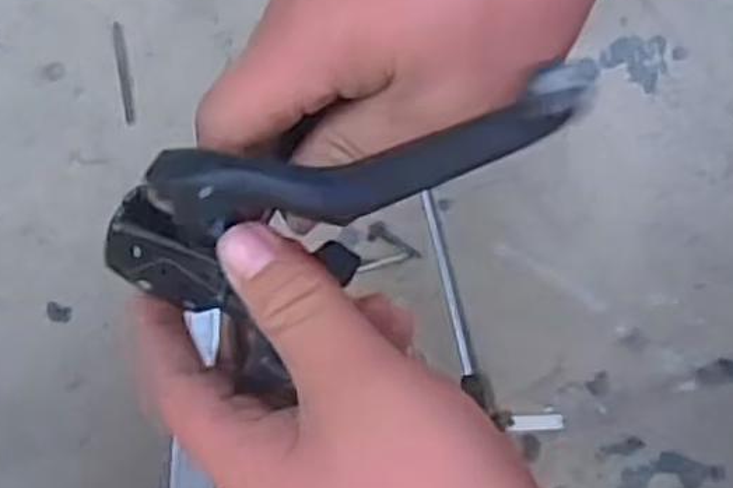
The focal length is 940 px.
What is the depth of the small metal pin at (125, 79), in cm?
82.1
